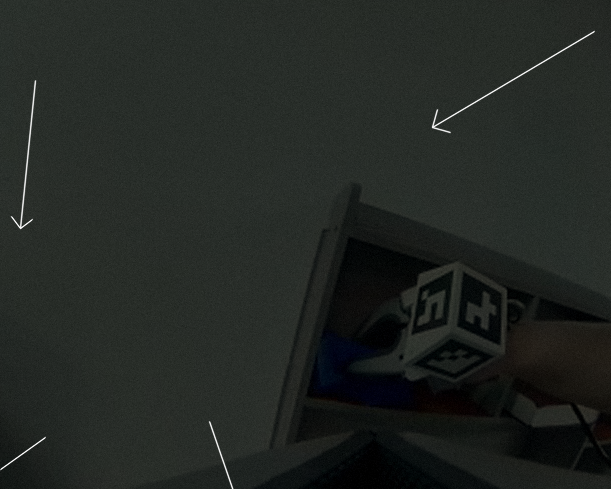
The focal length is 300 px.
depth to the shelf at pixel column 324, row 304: 34.4 centimetres
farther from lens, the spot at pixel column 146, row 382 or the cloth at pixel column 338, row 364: the spot at pixel column 146, row 382
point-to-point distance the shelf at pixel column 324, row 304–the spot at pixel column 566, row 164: 61.5 centimetres
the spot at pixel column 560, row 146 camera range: 50.0 centimetres
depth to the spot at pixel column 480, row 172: 48.8 centimetres
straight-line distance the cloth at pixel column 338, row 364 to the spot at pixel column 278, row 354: 14.7 centimetres
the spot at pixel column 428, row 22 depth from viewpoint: 47.9 centimetres
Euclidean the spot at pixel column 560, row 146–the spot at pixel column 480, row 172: 24.0 centimetres
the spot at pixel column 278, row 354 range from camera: 46.6 centimetres
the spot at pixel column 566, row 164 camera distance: 50.3 centimetres
